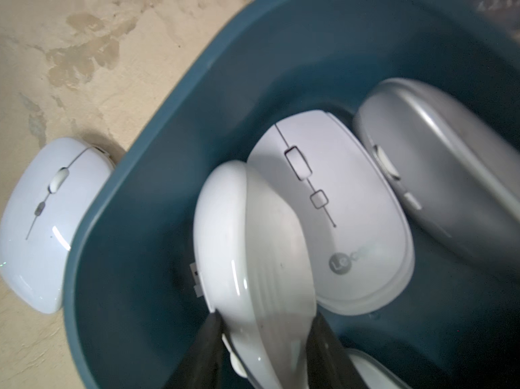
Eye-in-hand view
Figure out the distance from the fingertips to the grey logo @ (340, 264). (in inches) Answer: About 1.6 inches straight-line.
Figure out the distance from the fingertips to the storage box @ (156, 139). (in inches) Answer: About 3.2 inches straight-line.
Figure out the distance from the fingertips to the silver-grey mouse @ (470, 174). (in inches) Answer: About 3.6 inches straight-line.
